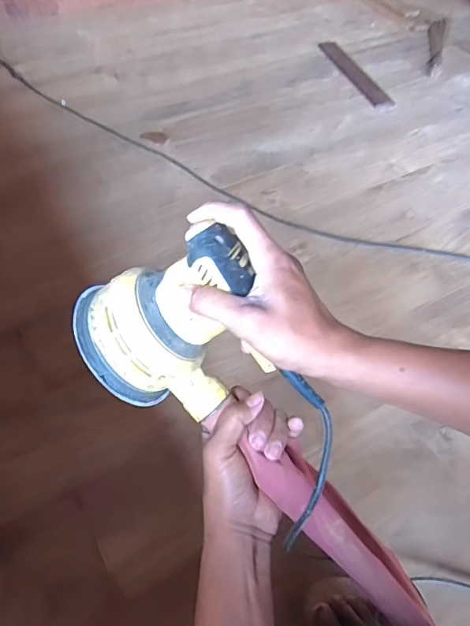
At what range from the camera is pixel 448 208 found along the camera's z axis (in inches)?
41.11

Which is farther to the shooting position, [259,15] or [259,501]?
[259,15]

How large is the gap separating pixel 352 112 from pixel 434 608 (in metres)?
1.161

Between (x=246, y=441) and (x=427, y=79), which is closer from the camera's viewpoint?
(x=246, y=441)

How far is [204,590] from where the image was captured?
342 mm

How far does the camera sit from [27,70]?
139.3 centimetres

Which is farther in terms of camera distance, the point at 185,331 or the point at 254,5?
the point at 254,5

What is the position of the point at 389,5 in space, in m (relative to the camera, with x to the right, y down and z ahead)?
(0.570, -1.136, 1.668)

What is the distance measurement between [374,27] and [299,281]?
1.632 metres

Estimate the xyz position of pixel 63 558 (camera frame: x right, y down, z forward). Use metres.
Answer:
(-0.232, 0.332, 0.609)

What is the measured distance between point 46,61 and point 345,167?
3.307 feet

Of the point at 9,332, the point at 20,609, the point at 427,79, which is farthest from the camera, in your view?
the point at 427,79

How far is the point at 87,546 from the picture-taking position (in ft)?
2.028

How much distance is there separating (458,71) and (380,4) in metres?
0.499

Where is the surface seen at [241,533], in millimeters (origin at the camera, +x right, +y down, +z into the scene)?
(5, 179, 367)

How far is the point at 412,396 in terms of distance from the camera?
0.322 metres

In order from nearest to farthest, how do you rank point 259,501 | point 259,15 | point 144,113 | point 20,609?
point 259,501, point 20,609, point 144,113, point 259,15

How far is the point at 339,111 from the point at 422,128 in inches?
8.88

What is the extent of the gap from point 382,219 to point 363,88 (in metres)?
0.572

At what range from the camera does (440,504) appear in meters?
0.668

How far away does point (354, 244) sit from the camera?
3.167 ft

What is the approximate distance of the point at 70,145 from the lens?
1.104 metres

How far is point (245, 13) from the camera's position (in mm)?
1680
